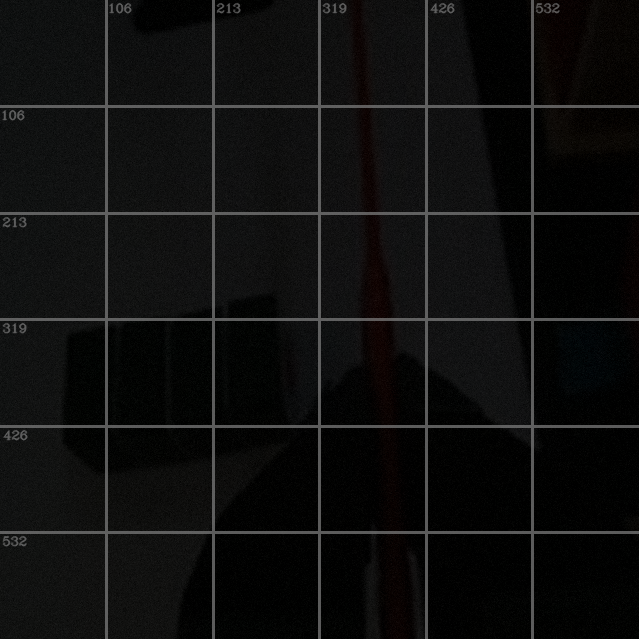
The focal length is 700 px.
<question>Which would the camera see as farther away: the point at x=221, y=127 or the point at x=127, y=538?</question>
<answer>the point at x=221, y=127</answer>
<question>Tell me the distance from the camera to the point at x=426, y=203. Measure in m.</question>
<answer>0.329m</answer>
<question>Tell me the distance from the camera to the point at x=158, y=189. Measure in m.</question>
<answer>0.348m</answer>
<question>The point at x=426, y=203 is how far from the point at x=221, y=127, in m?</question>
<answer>0.109m</answer>
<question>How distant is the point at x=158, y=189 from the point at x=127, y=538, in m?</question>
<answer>0.128m</answer>
